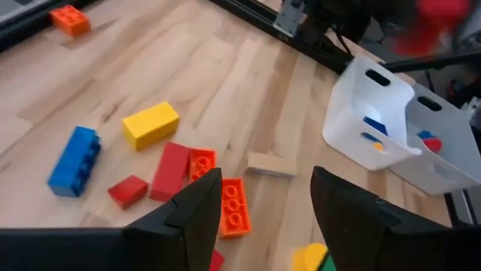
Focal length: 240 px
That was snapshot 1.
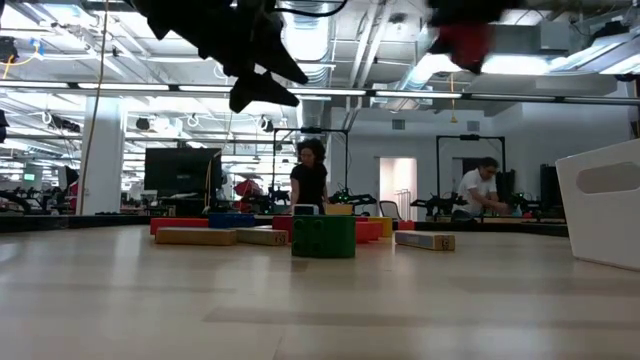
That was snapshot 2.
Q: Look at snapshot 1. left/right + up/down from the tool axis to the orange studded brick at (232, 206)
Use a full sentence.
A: The alignment correction needed for the orange studded brick at (232, 206) in the gripper's own frame is 2.3 centimetres left and 11.7 centimetres down.
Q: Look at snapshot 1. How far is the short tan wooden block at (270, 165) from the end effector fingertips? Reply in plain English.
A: Straight-line range from the fingertips to the short tan wooden block at (270, 165): 23.1 centimetres.
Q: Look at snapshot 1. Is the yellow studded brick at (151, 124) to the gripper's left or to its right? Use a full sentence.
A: The lateral correction needed for the yellow studded brick at (151, 124) is to the left.
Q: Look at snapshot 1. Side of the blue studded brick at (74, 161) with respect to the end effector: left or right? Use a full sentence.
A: The side of the gripper that the blue studded brick at (74, 161) is on is the left.
